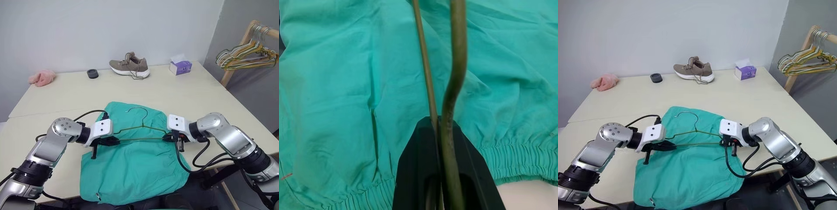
- range to the gathered waistband at (523, 162): 13.1 cm
- depth to the spot at (441, 197): 6.5 cm
- the spot at (497, 25) camera depth: 18.7 cm
- depth to the spot at (497, 156): 13.0 cm
- the spot at (370, 8) camera depth: 15.9 cm
